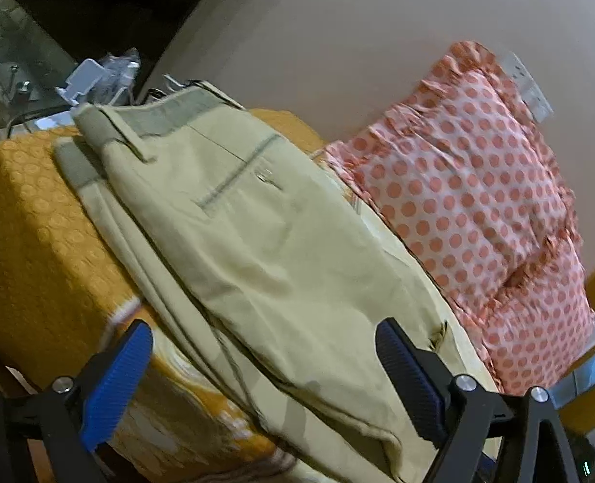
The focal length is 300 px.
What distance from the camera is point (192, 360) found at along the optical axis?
12.0cm

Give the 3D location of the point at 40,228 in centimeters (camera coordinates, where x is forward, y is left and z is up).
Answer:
(9.9, 11.8, 0.6)

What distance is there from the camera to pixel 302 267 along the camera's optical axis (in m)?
0.208

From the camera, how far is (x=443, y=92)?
0.514 m

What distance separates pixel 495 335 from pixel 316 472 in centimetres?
65.6

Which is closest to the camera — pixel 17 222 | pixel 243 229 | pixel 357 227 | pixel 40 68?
pixel 17 222

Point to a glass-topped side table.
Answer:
(9, 54)

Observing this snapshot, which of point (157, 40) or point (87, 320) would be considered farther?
point (157, 40)

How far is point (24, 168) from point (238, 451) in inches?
7.16

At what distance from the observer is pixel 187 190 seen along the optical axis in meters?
0.163

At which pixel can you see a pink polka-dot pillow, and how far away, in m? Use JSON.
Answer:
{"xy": [474, 198], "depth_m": 0.504}

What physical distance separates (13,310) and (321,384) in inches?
7.57

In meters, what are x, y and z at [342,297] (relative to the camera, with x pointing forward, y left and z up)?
(0.220, -0.034, -0.042)

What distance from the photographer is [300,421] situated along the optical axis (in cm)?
12.8

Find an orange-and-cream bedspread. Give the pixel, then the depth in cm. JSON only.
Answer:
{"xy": [34, 228], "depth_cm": 9.8}

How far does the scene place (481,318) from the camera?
22.57 inches

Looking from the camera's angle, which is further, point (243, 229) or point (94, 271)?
point (243, 229)

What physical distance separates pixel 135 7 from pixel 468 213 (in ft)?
2.636

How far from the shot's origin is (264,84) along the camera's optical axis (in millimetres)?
627

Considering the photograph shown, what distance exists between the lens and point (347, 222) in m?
0.251
